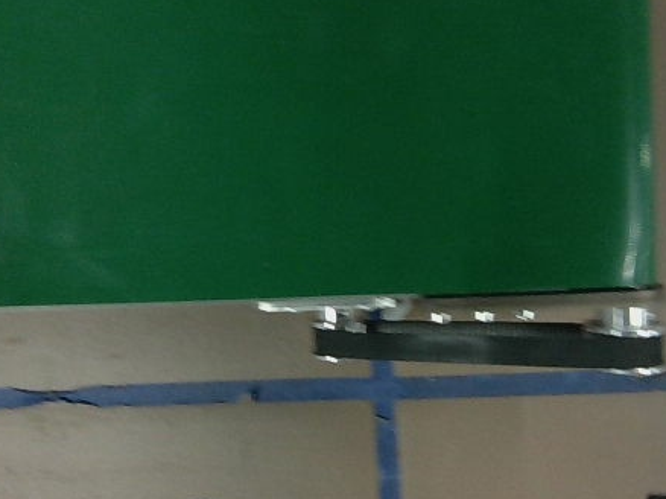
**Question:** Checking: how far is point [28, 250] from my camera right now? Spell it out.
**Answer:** twenty-four centimetres

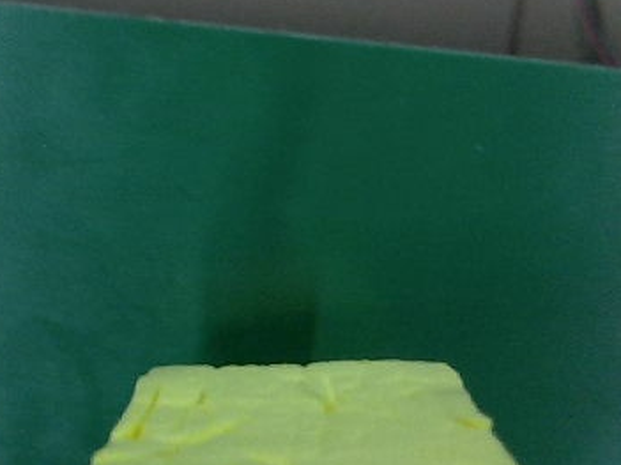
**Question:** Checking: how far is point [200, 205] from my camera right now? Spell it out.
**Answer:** nineteen centimetres

